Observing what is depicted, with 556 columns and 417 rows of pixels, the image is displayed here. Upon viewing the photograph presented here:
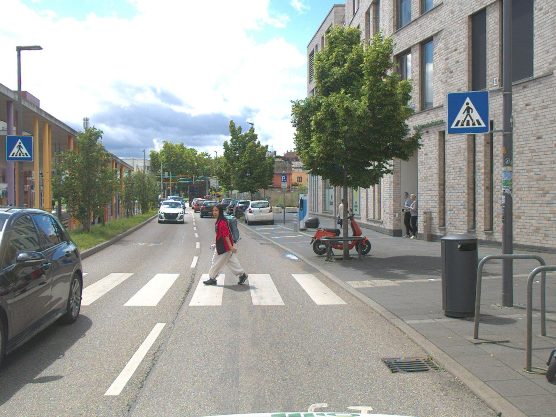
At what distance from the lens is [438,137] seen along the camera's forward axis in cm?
1989

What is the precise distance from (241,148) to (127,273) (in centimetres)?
3036

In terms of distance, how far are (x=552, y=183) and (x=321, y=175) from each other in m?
6.07

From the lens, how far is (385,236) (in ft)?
74.3

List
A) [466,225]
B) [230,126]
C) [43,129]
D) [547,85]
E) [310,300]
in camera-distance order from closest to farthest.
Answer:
[310,300] → [547,85] → [466,225] → [43,129] → [230,126]

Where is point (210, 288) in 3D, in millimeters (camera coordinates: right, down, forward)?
(-1253, 1407, 10426)

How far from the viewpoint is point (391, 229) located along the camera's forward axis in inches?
926

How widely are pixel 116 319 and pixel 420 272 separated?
22.7ft

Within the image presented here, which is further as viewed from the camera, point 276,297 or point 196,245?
point 196,245

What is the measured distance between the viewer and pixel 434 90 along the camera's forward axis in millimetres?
20281

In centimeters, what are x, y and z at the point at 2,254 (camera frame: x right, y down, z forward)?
(-290, 46, 595)

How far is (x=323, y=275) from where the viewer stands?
1238 centimetres

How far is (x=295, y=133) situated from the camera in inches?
631

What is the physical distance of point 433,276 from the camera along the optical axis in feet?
37.3

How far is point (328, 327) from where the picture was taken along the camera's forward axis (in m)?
7.12

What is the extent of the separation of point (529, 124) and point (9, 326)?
14300mm

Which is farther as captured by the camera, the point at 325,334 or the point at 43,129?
the point at 43,129

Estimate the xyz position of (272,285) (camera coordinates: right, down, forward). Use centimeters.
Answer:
(-11, 142, 1083)

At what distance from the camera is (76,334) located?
664cm

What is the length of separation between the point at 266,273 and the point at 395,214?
38.2 feet

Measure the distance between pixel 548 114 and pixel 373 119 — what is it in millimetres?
4605

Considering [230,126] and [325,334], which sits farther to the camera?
[230,126]

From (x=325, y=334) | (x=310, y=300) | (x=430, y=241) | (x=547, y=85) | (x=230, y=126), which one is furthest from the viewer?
(x=230, y=126)
